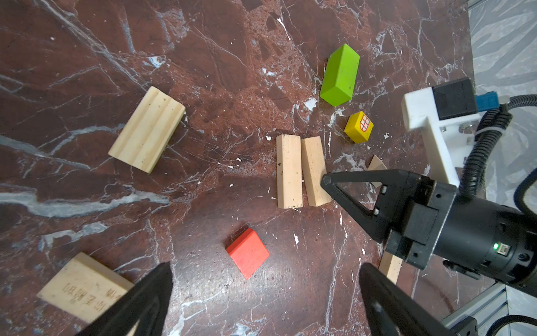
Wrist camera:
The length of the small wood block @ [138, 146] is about 2.3 inches.
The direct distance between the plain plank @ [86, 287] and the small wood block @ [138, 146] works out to 3.8 inches.
